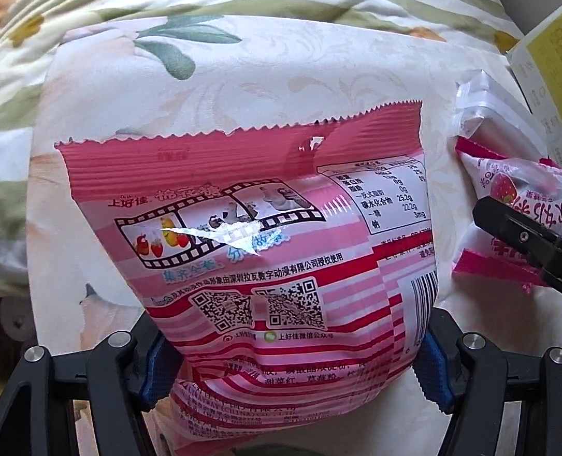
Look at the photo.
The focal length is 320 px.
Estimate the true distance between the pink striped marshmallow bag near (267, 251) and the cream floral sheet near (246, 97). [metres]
about 0.115 metres

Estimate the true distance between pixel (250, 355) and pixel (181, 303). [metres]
about 0.021 metres

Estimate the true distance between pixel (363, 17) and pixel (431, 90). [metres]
about 0.354 metres

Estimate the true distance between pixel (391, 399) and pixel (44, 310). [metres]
about 0.170 metres

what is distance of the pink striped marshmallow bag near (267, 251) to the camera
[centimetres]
about 6.9 centimetres

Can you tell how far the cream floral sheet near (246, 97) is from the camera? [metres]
about 0.156 metres

